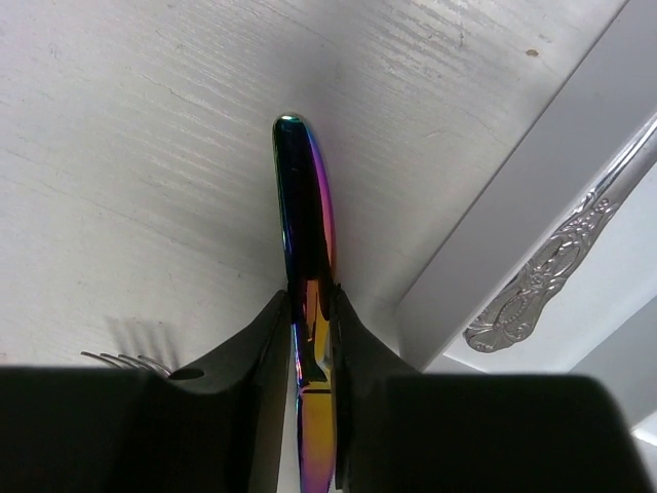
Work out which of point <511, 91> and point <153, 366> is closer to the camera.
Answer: It looks like point <511, 91> is nearer.
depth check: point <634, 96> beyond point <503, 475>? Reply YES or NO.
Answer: YES
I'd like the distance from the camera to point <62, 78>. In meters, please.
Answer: Close to 0.110 m.
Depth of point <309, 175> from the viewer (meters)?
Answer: About 0.119 m.
